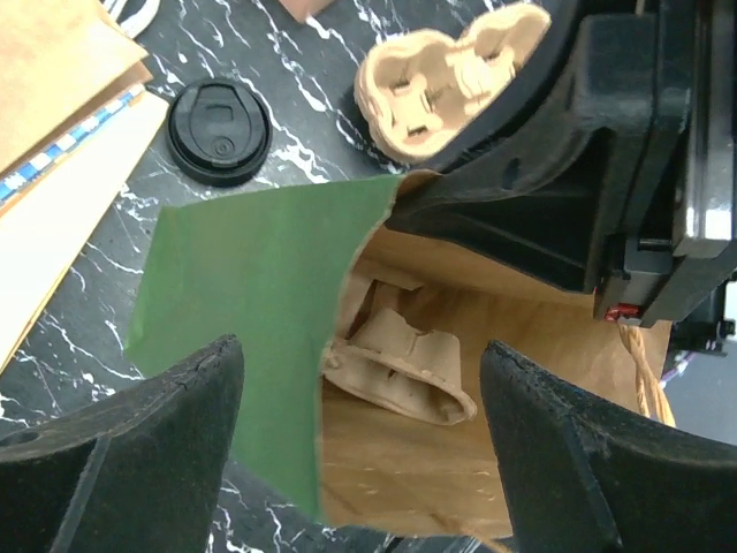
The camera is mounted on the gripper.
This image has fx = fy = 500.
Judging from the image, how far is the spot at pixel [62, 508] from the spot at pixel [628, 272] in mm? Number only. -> 122
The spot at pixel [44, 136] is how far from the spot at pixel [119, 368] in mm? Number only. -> 189
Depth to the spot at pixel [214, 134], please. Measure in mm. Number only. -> 410
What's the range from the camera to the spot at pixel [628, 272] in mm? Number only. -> 122
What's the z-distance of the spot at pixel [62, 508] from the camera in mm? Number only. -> 59
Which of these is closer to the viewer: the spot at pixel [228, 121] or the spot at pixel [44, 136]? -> spot at pixel [44, 136]
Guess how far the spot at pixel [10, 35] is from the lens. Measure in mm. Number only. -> 358
